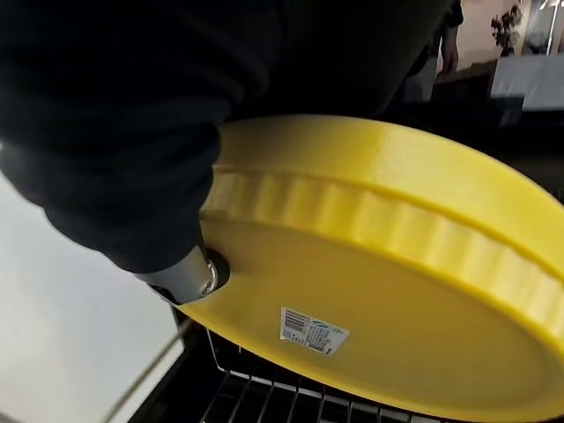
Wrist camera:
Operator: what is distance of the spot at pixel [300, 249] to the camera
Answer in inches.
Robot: 4.0 inches
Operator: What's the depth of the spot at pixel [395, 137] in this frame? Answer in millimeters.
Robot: 71 millimeters
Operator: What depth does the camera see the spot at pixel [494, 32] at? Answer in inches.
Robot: 4.5 inches
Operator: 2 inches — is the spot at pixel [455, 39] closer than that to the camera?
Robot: no
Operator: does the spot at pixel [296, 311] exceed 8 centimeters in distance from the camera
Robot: yes
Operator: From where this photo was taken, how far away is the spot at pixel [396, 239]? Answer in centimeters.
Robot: 6.6 centimeters
